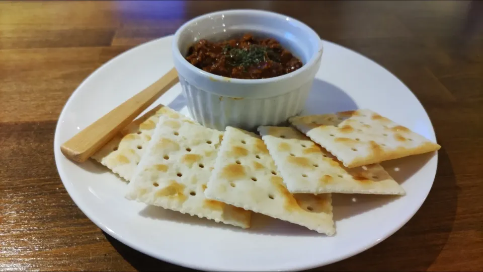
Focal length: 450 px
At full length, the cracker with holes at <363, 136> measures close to 69 mm.
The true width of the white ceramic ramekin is 68 mm.
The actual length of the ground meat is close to 57 mm.
